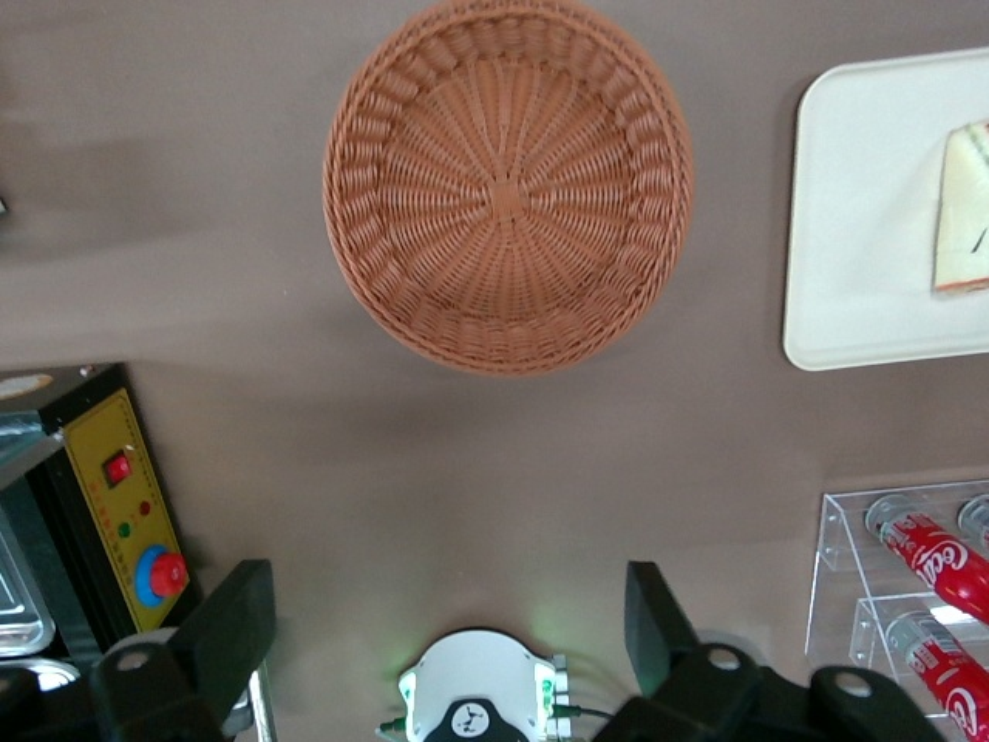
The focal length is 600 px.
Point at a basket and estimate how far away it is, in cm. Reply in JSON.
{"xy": [507, 181], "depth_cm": 50.9}
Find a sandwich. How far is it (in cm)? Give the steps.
Pixel: (961, 212)
Opposite edges: (961, 127), (961, 289)
Size in the image = 289 - 127 = 162 px
True size: about 13.9 cm
Depth = focal length * true size / size in the image = 600 * 13.9 / 162 = 51.5 cm
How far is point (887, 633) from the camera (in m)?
0.643
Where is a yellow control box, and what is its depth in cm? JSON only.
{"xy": [115, 509], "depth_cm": 54.2}
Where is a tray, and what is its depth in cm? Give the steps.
Pixel: (867, 200)
Opposite edges: (886, 61), (886, 362)
Size in the image = 362 - 61 = 301 px
True size: about 26.8 cm
Depth = focal length * true size / size in the image = 600 * 26.8 / 301 = 53.4 cm
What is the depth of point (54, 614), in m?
0.532
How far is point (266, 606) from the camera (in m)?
0.144
